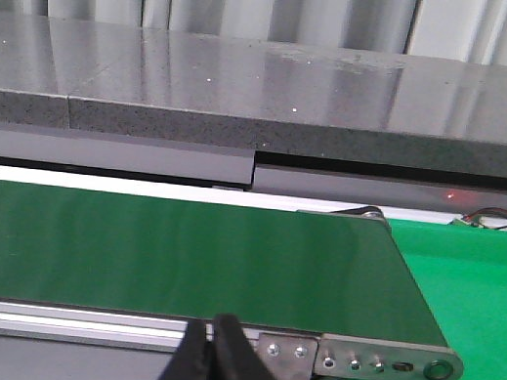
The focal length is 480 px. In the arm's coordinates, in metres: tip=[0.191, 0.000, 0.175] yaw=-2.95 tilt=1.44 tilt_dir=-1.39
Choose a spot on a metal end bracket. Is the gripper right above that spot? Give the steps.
Metal end bracket: pixel (368, 362)
Spot straight below the gripper: below the image
Gap right in the image: about 0.092 m
Gap up in the image: about 0.116 m
Image right, in the arm's axes = (cos(yaw), sin(yaw)) = (cos(-2.95), sin(-2.95)) = (-0.982, -0.190)
Image up, in the arm's axes = (-sin(yaw), cos(yaw)) = (0.190, -0.982)
Move = gap right * image right + gap up * image up = 0.092 * (-0.982, -0.190) + 0.116 * (0.190, -0.982) = (-0.068, -0.131) m
Goal = tip + move = (0.191, 0.000) + (-0.068, -0.131) = (0.123, -0.131) m
Distance to move = sqrt((-0.068)^2 + (-0.131)^2) = 0.148 m
Lined up (within 0.02 m)? 0.148 >= 0.02, so no
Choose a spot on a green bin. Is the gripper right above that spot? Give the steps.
Green bin: pixel (456, 294)
Spot straight below the gripper: below the image
Gap right in the image: about 0.229 m
Gap up in the image: about 0.270 m
Image right, in the arm's axes = (cos(yaw), sin(yaw)) = (cos(-2.95), sin(-2.95)) = (-0.982, -0.190)
Image up, in the arm's axes = (-sin(yaw), cos(yaw)) = (0.190, -0.982)
Move = gap right * image right + gap up * image up = 0.229 * (-0.982, -0.190) + 0.270 * (0.190, -0.982) = (-0.174, -0.309) m
Goal = tip + move = (0.191, 0.000) + (-0.174, -0.309) = (0.017, -0.309) m
Distance to move = sqrt((-0.174)^2 + (-0.309)^2) = 0.355 m
Lined up (within 0.02 m)? 0.355 >= 0.02, so no
